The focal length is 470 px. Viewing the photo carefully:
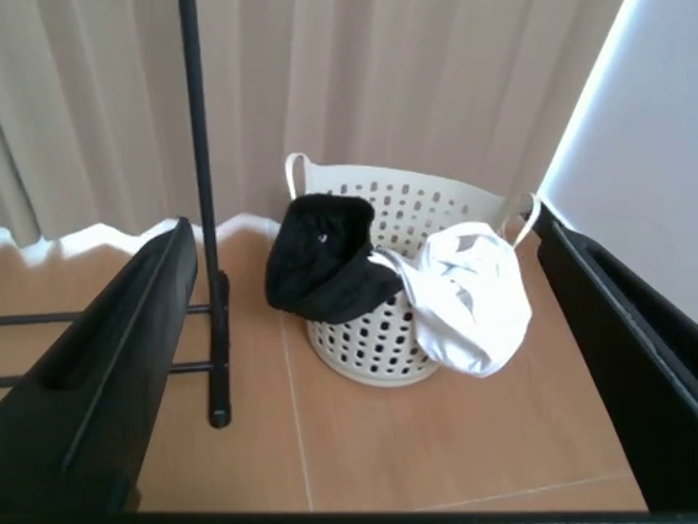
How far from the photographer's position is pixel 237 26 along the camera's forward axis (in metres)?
1.042

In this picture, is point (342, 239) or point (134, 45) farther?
point (134, 45)

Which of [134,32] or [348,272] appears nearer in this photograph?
[348,272]

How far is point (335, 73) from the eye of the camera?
1130 millimetres

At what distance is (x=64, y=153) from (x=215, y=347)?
1.956 feet

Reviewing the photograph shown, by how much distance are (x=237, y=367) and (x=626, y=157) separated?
3.438ft

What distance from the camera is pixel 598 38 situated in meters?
1.182

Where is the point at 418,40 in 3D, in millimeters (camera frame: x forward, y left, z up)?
(1101, -159, 515)

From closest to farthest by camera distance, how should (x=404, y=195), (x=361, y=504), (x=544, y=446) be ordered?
(x=361, y=504)
(x=544, y=446)
(x=404, y=195)

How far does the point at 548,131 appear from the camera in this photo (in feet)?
4.424

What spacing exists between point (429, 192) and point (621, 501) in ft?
2.259

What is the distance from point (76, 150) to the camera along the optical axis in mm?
1103

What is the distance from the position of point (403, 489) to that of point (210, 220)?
1.892ft

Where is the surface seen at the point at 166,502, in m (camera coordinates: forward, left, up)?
(0.759, 0.299, -0.394)

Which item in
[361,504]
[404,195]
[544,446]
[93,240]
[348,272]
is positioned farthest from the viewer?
[93,240]

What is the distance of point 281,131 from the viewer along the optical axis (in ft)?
3.853

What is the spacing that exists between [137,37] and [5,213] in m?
0.539

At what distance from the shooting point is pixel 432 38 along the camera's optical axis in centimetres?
110.6

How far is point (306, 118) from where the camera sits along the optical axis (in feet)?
3.872

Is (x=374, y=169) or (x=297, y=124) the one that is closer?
(x=374, y=169)

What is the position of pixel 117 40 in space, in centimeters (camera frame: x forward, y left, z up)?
(97.1, 48.7, 46.5)

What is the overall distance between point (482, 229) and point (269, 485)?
56.3cm

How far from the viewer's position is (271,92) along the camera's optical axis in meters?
1.120
